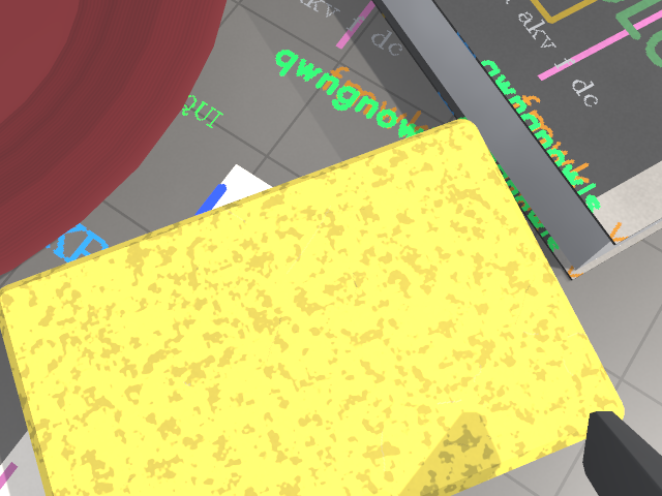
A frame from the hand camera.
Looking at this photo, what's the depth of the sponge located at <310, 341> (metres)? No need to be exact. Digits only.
0.14
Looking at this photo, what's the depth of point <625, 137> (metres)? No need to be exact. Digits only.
0.17
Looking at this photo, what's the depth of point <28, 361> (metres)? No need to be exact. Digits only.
0.14
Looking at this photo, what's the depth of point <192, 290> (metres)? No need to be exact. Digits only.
0.14
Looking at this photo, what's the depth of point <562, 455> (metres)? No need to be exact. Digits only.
0.17
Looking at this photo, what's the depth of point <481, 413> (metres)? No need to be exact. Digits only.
0.14
